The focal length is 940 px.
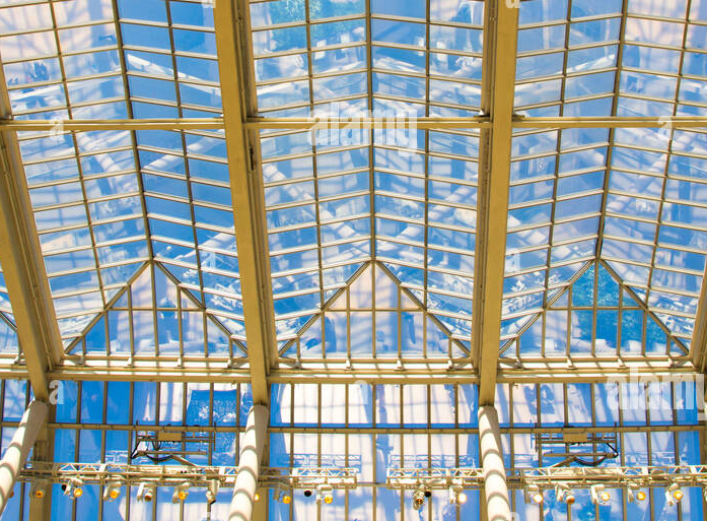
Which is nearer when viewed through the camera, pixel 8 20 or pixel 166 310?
pixel 8 20

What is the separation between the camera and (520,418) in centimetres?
2812

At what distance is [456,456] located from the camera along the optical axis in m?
28.0

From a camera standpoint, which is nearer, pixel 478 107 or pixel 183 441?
pixel 478 107

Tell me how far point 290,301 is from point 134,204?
16.8ft

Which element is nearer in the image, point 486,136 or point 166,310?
point 486,136

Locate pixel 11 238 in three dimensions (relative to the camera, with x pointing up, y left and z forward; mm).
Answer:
(574, 8564, 23608)

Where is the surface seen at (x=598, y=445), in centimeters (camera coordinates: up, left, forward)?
(-532, -713, 2773)

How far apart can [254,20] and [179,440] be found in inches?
518

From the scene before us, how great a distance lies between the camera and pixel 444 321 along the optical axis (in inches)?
1077

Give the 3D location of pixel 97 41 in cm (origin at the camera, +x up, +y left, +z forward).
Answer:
(510, 596, 2153)

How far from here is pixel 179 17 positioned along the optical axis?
21.0 m

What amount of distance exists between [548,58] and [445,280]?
747 centimetres

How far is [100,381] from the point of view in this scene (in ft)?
91.4

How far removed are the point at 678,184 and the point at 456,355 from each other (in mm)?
7952

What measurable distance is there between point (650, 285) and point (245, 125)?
12480mm

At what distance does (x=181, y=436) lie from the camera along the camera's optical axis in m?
28.1

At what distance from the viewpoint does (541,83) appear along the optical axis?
22.0 metres

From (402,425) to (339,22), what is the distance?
12.5 m

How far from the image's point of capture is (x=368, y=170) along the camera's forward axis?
2440 cm

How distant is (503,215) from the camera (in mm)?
22820
